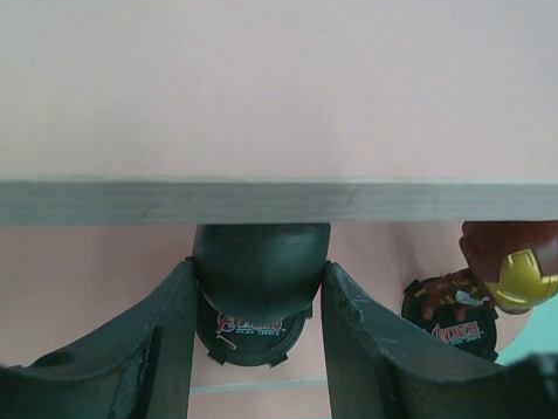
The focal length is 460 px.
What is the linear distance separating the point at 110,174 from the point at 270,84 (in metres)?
0.039

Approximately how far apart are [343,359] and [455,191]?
1.74 inches

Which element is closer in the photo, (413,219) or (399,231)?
(413,219)

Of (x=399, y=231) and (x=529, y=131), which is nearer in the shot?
(x=529, y=131)

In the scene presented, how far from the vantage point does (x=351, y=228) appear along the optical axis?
28.6 cm

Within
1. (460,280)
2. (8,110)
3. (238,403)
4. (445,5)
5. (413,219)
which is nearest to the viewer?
(8,110)

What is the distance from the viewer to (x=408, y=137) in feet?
0.315

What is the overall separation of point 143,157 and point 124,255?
0.591 feet

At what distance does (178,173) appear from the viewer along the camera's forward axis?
0.081m

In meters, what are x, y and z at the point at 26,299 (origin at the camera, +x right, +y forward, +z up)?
(-0.128, 0.225, -0.045)

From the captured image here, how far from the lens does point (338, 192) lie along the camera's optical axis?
0.090 m

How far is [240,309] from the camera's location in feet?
0.450

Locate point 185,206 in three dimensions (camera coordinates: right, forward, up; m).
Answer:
(-0.018, 0.087, 0.001)

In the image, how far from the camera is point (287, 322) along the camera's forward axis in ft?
0.532

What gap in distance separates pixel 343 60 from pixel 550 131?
5.0cm

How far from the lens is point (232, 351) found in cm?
16.3

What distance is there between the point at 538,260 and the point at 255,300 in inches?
4.77

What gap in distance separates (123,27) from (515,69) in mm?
95

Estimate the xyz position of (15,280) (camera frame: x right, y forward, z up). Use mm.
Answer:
(-135, 229, -36)

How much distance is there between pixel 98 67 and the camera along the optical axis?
9.1cm

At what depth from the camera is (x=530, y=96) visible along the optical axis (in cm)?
11.2

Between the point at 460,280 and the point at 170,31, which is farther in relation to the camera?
the point at 460,280

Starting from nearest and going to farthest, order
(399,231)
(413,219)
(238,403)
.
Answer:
(413,219) → (399,231) → (238,403)
